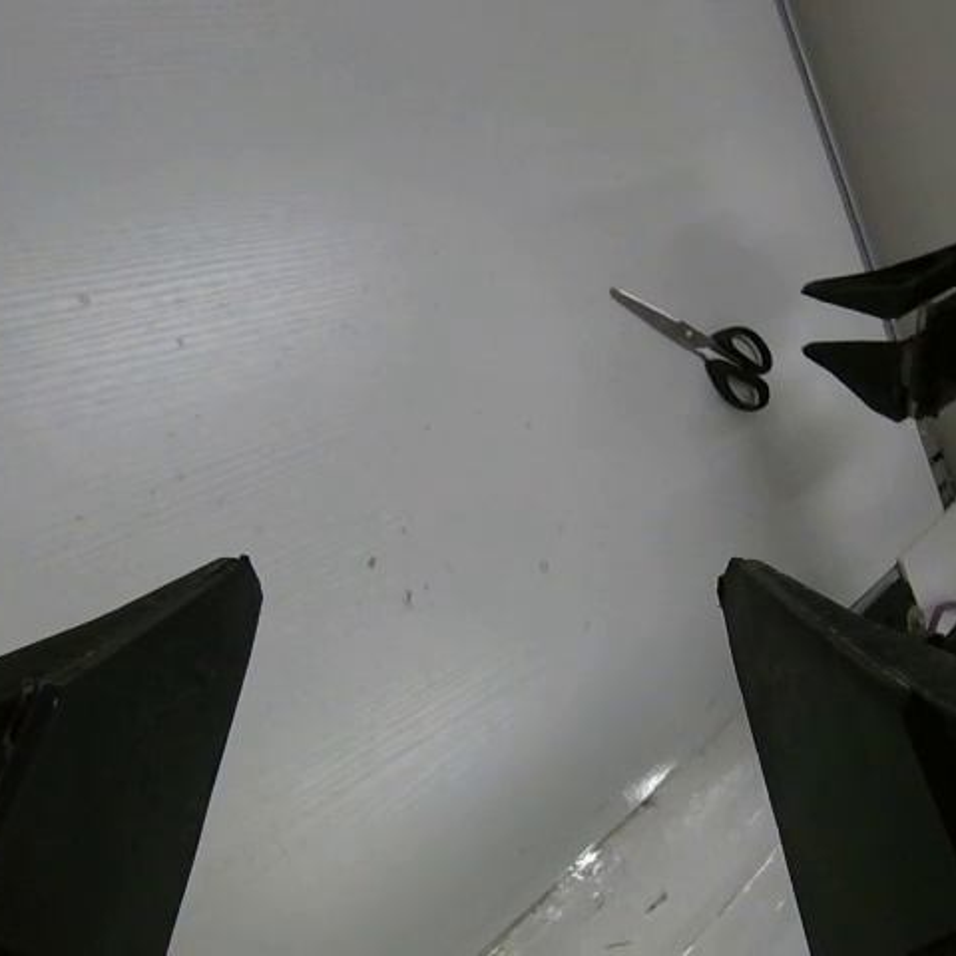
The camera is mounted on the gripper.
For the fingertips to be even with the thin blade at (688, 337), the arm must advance 13.8in.
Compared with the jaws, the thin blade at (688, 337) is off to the right.
